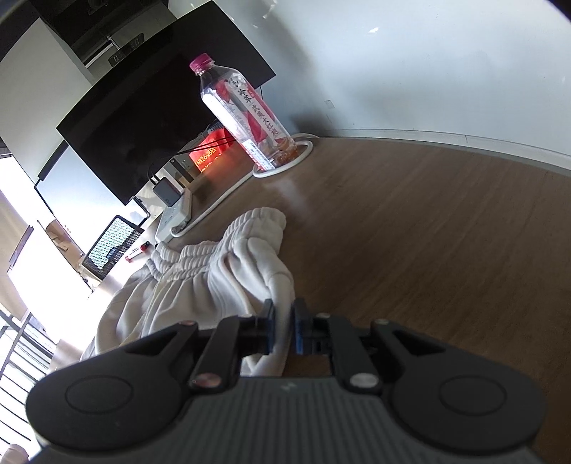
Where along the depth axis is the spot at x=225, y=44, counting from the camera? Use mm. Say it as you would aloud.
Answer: One thousand three hundred twelve millimetres
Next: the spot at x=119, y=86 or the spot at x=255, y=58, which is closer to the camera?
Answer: The spot at x=119, y=86
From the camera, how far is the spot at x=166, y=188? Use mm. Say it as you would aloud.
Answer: Five hundred fifty-three millimetres
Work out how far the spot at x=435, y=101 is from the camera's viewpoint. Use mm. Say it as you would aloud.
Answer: One thousand two hundred three millimetres
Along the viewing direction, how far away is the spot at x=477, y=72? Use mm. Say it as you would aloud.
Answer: Eight hundred ten millimetres
